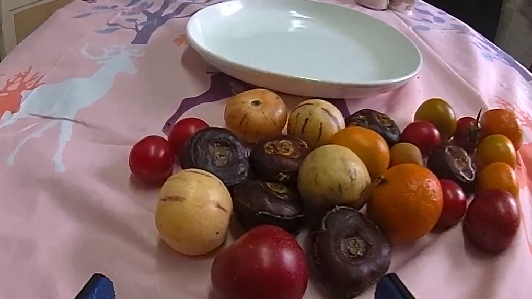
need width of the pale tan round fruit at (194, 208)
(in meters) 0.034 m
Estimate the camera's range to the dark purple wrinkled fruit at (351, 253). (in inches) 5.6 in
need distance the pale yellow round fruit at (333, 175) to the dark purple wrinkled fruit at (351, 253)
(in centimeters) 3.9 cm
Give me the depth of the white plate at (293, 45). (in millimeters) 340 mm
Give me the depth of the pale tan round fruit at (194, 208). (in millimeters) 140 mm
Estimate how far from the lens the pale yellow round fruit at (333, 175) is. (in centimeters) 15.4 cm
